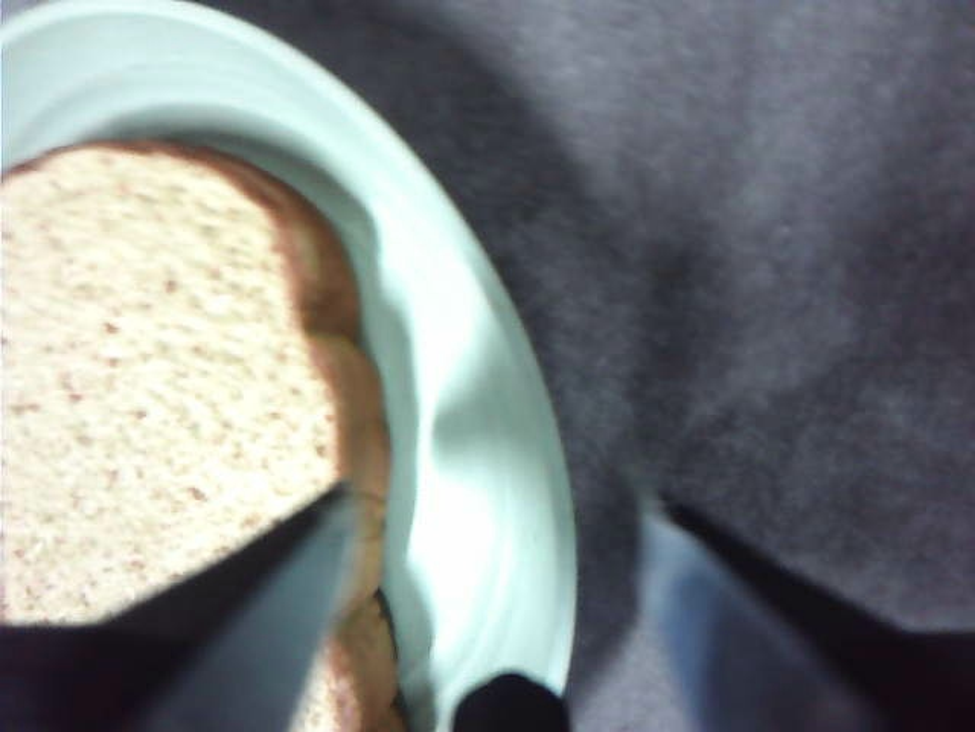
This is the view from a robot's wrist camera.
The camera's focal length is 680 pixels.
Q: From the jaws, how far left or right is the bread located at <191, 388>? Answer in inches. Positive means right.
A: -2.4
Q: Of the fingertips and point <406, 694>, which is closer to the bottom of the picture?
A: point <406, 694>
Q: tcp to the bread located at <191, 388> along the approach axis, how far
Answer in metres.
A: 0.013
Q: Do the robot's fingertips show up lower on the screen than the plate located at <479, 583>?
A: no
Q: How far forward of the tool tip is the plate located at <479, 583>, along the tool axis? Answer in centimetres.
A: 0.5
